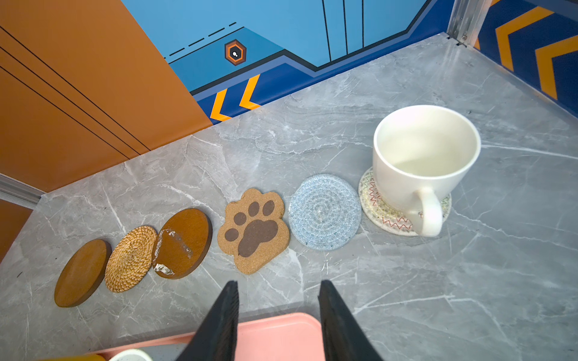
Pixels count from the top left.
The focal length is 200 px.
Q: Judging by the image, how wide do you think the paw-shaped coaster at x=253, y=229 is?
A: 112 mm
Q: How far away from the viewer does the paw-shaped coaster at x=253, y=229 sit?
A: 311 mm
